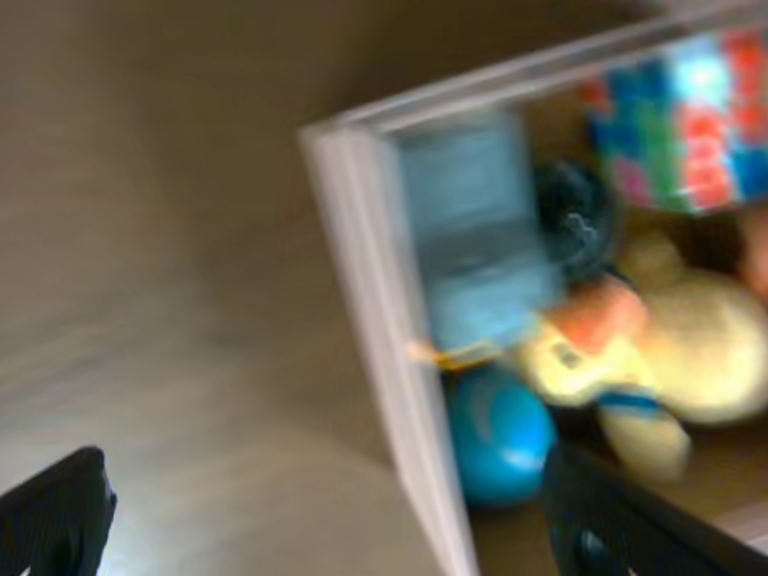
Prompt: If the gripper were to line up with the blue ball at 501,426, would it shift left or right?
Response: Right

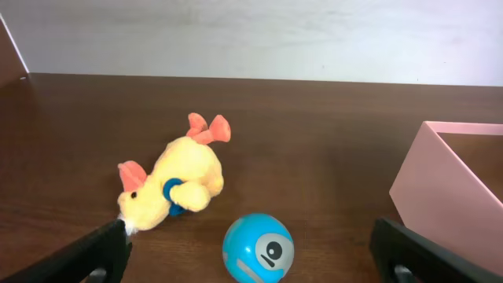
Prompt: If the gripper were to line up with the yellow plush duck at 181,185, would it shift left or right?
Response: Left

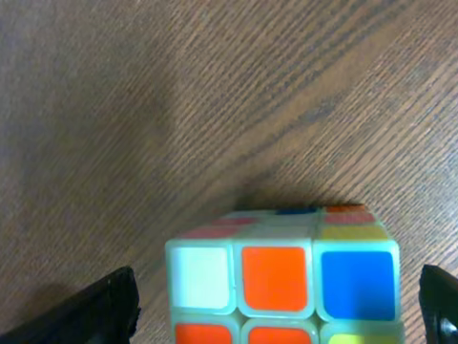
Prompt: If the gripper were to line up with the puzzle cube at 356,252, would it shift left or right?
Response: Right

